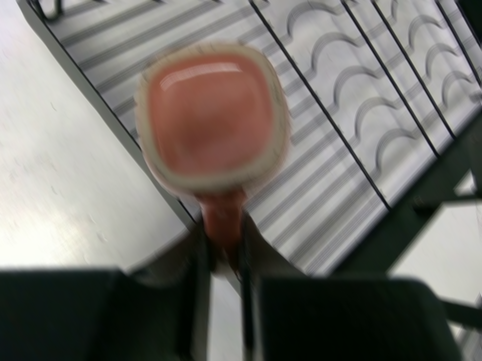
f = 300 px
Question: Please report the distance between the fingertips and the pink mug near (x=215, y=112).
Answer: My estimate: 2.8 in.

